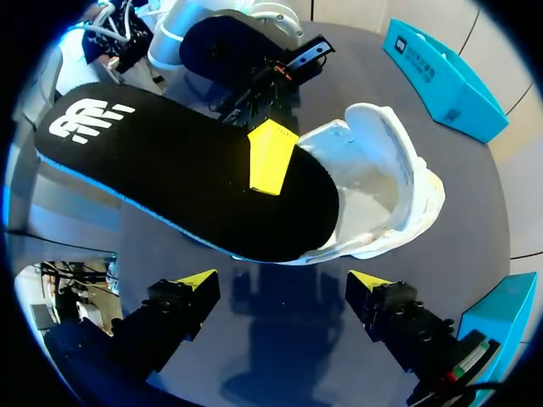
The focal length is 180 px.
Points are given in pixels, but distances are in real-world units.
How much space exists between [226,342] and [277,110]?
0.866 ft

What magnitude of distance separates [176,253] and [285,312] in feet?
0.54

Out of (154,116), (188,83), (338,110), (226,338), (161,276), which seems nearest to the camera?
(154,116)

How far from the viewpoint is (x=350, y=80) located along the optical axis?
0.28 metres

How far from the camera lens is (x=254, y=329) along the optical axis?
0.609ft

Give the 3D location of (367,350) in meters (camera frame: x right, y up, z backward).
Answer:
(0.116, -0.196, -0.167)

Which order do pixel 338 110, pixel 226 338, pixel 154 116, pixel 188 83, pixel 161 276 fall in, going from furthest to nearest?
pixel 188 83 > pixel 338 110 > pixel 161 276 > pixel 226 338 > pixel 154 116

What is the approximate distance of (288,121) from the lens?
100 millimetres

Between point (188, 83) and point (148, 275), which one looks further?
point (188, 83)

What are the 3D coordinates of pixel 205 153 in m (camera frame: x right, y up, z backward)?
(-0.039, 0.028, -0.081)

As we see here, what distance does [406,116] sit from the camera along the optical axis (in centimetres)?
25.6

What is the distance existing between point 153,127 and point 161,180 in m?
0.03

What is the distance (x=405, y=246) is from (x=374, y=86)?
325mm

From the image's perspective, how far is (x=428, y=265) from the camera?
0.623 feet

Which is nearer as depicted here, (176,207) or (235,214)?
(176,207)

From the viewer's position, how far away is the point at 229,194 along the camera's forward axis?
8.9 cm

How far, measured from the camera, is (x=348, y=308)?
18.7 centimetres

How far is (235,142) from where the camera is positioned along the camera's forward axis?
0.09 meters

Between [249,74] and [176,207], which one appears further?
[249,74]

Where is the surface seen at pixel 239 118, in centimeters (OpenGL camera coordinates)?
(-3.6, 7.4, -13.0)

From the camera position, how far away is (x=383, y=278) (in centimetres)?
19.3

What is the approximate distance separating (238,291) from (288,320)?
0.07m

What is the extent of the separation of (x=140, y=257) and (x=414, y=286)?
0.42 m
